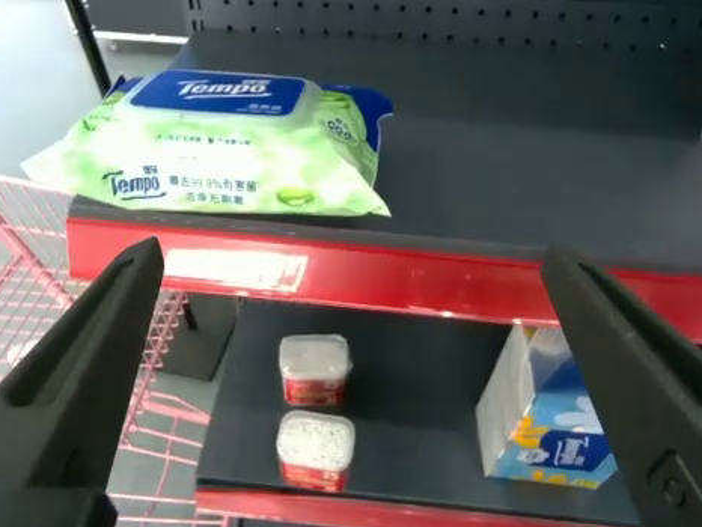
the wipes pack @ 201,142 max extent ... 0.190 meters
the wipes pack @ 201,142 depth from viewpoint ... 0.272 meters
